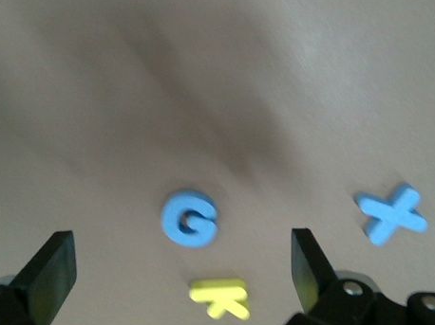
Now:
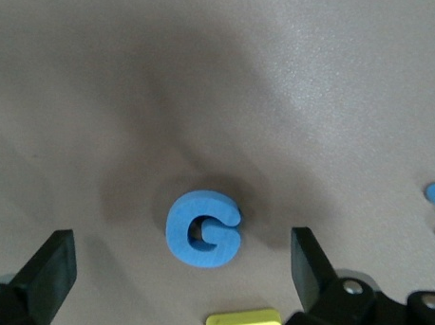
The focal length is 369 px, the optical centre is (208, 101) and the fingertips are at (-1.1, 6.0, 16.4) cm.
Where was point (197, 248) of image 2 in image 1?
[184, 232]
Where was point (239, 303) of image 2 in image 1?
[216, 272]
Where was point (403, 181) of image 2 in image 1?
[338, 189]
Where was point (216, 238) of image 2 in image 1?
[198, 226]
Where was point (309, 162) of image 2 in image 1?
[271, 170]
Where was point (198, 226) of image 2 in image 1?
[185, 216]
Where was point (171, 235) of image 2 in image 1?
[164, 221]
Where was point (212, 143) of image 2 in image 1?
[197, 157]
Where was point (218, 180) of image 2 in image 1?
[201, 183]
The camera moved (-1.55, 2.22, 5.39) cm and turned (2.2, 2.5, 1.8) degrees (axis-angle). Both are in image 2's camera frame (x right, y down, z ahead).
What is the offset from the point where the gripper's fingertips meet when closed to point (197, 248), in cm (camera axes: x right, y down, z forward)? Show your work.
Same point in image 1: (184, 232)
Lens distortion: small
With the camera's turn undone = (184, 232) rotated by (-2.2, -2.5, -1.8) degrees = (172, 250)
Parallax in x = 172 − 197 = -25 px
Pixels from centre = 172 − 208 = -36 px
Depth = (focal length × move right − pixels from centre × move ahead) ÷ parallax = (369 × (-1.55) − (-36) × 5.39) ÷ (-25) = (-571.95 − (-194.04)) ÷ (-25) = -377.91 ÷ (-25) = 15.1 cm
Right of the camera = (x − centre x) × depth ÷ focal length = (197 − 208) × 15.1 ÷ 369 = -0.5 cm
Down from the camera = (y − centre y) × depth ÷ focal length = (248 − 101) × 15.1 ÷ 369 = 6.0 cm
From the fingertips = (right, down, depth) − fingertips = (-0.5, 6.0, 15.1) − (-1.1, 6.0, 16.4) = (0.6, 0.0, -1.3) cm
Would closing now pinch that exact spot? yes
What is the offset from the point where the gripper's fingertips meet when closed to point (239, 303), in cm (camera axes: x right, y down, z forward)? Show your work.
Same point in image 1: (216, 272)
Lens distortion: small
With the camera's turn undone = (216, 272) rotated by (-2.2, -2.5, -1.8) degrees = (206, 289)
Parallax in x = 206 − 239 = -33 px
Pixels from centre = 206 − 208 = -2 px
Depth = (focal length × move right − pixels from centre × move ahead) ÷ parallax = (369 × (-1.55) − (-2) × 5.39) ÷ (-33) = (-571.95 − (-10.78)) ÷ (-33) = -561.17 ÷ (-33) = 17.0 cm
Right of the camera = (x − centre x) × depth ÷ focal length = (239 − 208) × 17.0 ÷ 369 = 1.4 cm
Down from the camera = (y − centre y) × depth ÷ focal length = (303 − 101) × 17.0 ÷ 369 = 9.3 cm
From the fingertips = (right, down, depth) − fingertips = (1.4, 9.3, 17.0) − (-1.1, 6.0, 16.4) = (2.5, 3.3, 0.6) cm
Would closing now pinch that exact spot? no
